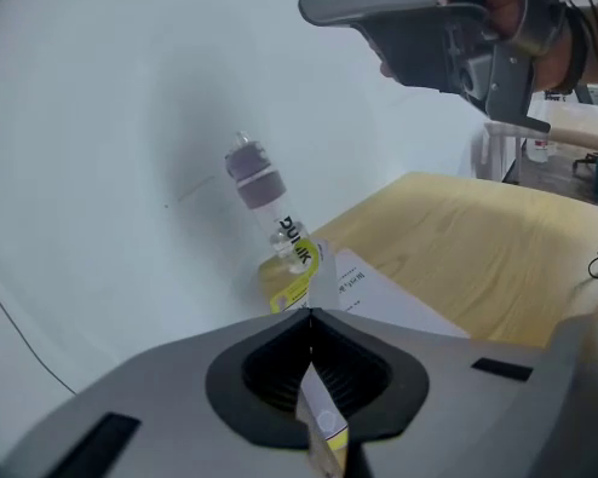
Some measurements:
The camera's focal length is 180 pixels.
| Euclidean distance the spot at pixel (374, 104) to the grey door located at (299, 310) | Not visible |
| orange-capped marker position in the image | Orange-capped marker not found |
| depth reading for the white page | 26 centimeters |
